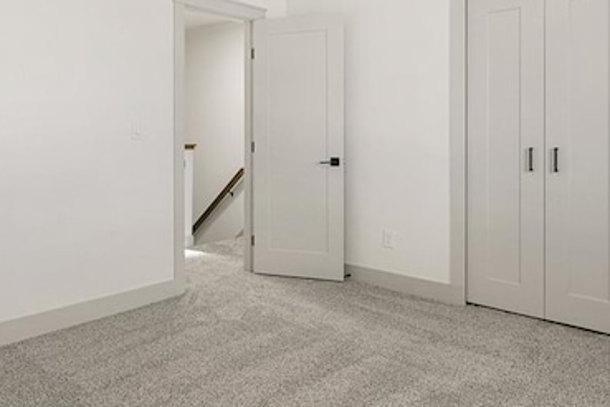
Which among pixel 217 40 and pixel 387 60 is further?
pixel 217 40

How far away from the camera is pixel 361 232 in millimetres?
4270

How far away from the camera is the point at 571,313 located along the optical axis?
3394 mm

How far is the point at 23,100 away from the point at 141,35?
907mm

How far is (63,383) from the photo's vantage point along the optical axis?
242 cm

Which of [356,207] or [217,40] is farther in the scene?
[217,40]

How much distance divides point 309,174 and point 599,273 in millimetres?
1995

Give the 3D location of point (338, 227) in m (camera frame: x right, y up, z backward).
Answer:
(0.24, -0.17, -4.23)

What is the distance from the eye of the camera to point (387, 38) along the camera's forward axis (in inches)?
155

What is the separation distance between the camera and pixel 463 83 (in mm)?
3619

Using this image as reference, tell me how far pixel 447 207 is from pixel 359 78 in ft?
3.86

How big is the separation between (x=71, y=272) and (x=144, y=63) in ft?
4.56

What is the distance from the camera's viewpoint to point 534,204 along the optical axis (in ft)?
11.4

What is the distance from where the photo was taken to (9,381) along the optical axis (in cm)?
242

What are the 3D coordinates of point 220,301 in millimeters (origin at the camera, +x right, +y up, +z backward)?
(-576, -653, -3664)

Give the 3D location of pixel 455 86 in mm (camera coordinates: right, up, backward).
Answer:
(998, 790, -3652)

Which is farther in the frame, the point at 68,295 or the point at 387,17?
the point at 387,17

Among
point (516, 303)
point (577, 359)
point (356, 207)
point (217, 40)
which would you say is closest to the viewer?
point (577, 359)

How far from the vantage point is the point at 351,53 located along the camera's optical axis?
416cm

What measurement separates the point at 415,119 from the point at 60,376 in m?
2.75

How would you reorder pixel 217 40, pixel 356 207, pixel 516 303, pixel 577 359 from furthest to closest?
1. pixel 217 40
2. pixel 356 207
3. pixel 516 303
4. pixel 577 359

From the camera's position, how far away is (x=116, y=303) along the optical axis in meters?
3.37

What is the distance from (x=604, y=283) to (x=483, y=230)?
720mm
